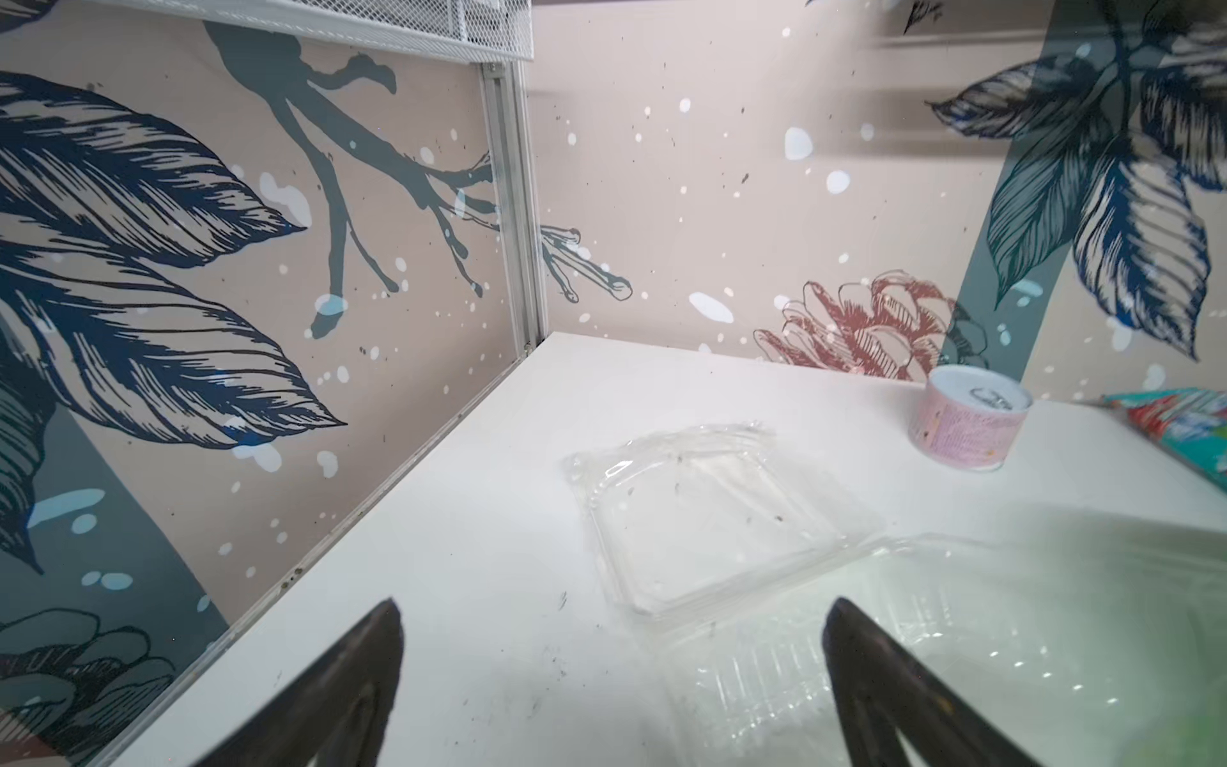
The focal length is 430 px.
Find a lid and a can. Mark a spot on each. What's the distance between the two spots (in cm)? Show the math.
Lid: at (709, 509), depth ~ 35.5 cm
Can: at (973, 408), depth ~ 36.4 cm
Difference in the image plane ~ 23.8 cm
Depth difference = 36.4 - 35.5 = 0.9 cm
Straight-line distance = sqrt(difference in the image plane**2 + depth difference**2) = sqrt(23.8**2 + 0.9**2) = 23.8 cm
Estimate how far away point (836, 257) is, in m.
0.524
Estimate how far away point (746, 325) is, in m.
0.590
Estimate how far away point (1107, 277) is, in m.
0.452
